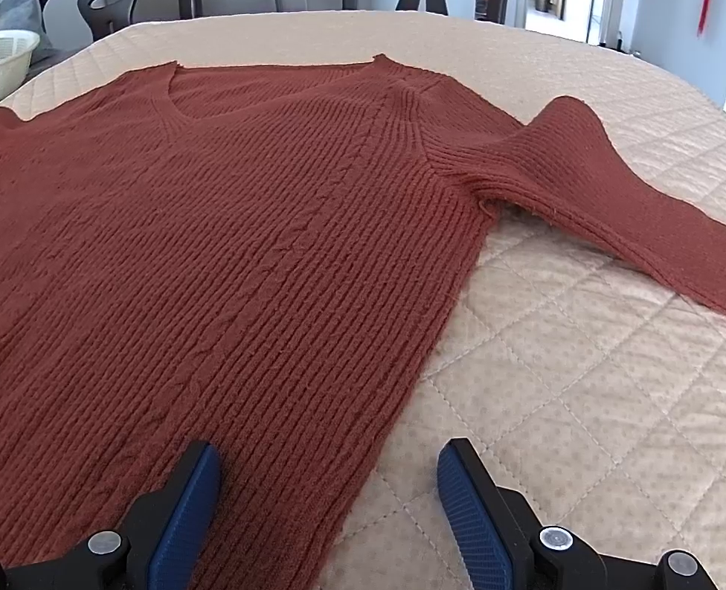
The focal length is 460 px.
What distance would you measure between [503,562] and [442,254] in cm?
12.0

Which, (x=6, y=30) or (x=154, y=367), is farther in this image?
(x=6, y=30)

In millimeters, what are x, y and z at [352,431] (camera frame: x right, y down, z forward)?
(-3, 37, 121)

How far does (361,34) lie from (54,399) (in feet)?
1.520

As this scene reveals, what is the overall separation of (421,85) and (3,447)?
0.293m

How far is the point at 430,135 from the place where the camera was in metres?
0.225

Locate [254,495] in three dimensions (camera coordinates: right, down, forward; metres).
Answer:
(-0.027, 0.051, 0.107)

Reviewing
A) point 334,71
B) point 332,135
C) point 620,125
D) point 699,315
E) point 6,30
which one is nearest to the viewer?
point 699,315

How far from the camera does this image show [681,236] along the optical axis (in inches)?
7.30

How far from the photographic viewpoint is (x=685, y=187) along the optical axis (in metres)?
0.228

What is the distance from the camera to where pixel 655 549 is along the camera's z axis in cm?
9.5

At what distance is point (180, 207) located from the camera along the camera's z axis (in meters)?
0.195

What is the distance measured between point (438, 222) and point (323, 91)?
158mm

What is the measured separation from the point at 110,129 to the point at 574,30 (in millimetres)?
3721

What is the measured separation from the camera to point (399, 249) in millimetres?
171

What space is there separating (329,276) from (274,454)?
0.067m

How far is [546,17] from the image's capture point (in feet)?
10.473

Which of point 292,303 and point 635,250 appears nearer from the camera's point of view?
point 292,303

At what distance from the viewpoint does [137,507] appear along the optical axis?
0.077 meters

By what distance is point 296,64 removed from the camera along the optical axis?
0.369 m

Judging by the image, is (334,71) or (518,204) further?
(334,71)

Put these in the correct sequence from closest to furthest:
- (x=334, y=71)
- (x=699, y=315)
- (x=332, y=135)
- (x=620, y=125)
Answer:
(x=699, y=315), (x=332, y=135), (x=620, y=125), (x=334, y=71)

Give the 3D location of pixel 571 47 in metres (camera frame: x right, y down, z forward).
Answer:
(0.247, -0.292, 0.442)
